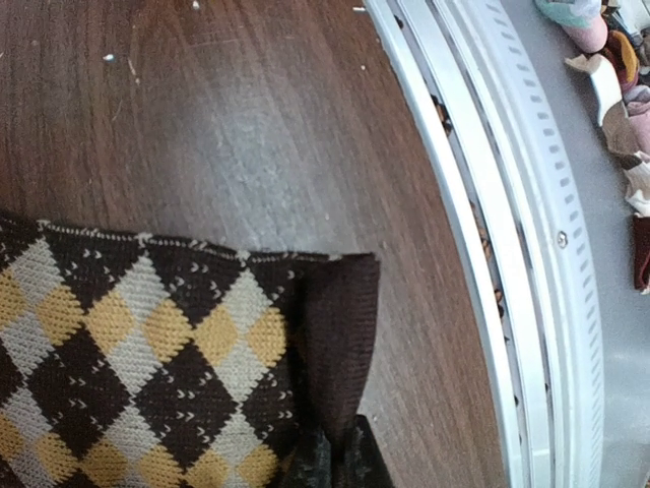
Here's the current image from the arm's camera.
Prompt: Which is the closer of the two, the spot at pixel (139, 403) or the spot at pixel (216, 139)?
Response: spot at pixel (139, 403)

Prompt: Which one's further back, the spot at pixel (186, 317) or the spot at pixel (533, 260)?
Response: spot at pixel (533, 260)

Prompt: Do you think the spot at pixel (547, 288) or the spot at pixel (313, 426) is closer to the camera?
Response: spot at pixel (313, 426)

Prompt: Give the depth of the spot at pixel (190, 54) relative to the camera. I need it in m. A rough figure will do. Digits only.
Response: 0.09

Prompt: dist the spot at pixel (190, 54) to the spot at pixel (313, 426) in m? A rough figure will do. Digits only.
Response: 0.12

